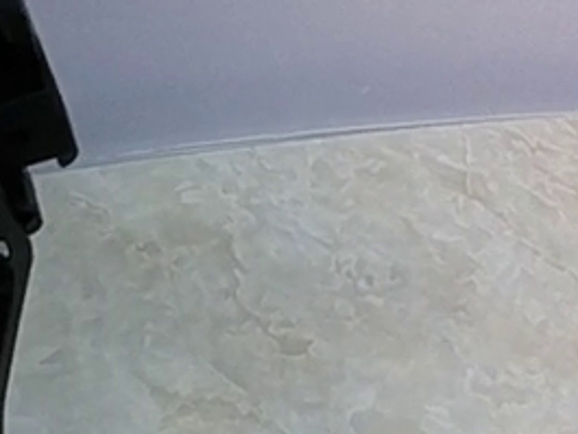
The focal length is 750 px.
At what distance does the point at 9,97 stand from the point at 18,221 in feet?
0.116

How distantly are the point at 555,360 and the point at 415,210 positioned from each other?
5.76 inches

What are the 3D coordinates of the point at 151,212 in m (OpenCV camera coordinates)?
(-0.092, -0.003, 0.493)

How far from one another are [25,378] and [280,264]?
0.573 feet

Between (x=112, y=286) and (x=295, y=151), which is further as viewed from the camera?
(x=295, y=151)

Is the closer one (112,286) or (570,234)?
(112,286)

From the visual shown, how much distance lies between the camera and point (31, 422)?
1.220 ft

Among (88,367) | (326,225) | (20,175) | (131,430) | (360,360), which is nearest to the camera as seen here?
(20,175)

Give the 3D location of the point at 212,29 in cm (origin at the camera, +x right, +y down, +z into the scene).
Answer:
(-5.3, -13.7, 52.9)

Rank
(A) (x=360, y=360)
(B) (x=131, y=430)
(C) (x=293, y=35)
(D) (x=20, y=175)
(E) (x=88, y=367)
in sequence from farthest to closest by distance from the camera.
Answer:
(C) (x=293, y=35) > (A) (x=360, y=360) > (E) (x=88, y=367) > (B) (x=131, y=430) > (D) (x=20, y=175)

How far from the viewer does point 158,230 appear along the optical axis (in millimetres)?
482

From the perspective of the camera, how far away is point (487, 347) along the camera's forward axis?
45.1 centimetres

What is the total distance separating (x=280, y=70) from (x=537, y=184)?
0.721 feet

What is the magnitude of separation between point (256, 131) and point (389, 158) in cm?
11.6

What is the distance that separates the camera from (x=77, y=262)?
454 mm

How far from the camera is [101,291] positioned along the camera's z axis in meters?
0.441

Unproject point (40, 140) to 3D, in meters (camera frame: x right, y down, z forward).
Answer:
(-0.052, -0.017, 0.152)

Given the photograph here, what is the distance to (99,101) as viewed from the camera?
54.1 cm

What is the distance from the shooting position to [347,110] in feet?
2.064

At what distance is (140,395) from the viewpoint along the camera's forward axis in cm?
39.4

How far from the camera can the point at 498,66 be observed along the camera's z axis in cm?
64.6

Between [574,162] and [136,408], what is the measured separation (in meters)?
0.414

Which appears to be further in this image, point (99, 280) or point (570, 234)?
point (570, 234)
